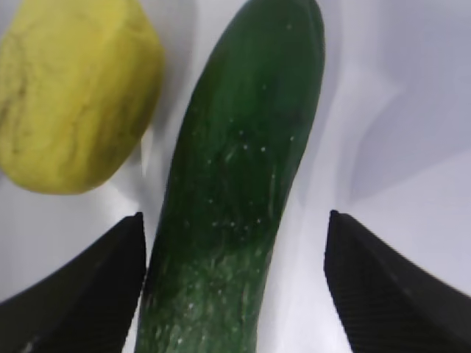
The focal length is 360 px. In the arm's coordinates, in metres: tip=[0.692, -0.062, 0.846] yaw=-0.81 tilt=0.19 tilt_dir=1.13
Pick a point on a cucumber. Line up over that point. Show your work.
Cucumber: at (243, 168)
Spot straight below the gripper: (233, 238)
Error right in the image ≈ 0.003 m
Error up in the image ≈ 0.028 m
Image right, in the arm's axes = (cos(yaw), sin(yaw)) = (cos(-0.81), sin(-0.81)) = (0.689, -0.724)
Image up, in the arm's axes = (-sin(yaw), cos(yaw)) = (0.724, 0.689)
Move = error right · image right + error up · image up = 0.003 · (0.689, -0.724) + 0.028 · (0.724, 0.689) = (0.022, 0.017) m
New position = tip + move = (0.692, -0.062) + (0.022, 0.017) = (0.714, -0.045) m
Distance to move = √(0.022² + 0.017²) = 0.028 m
Lined up to begin with (within 0.02 m)? 0.028 ≥ 0.02, so no
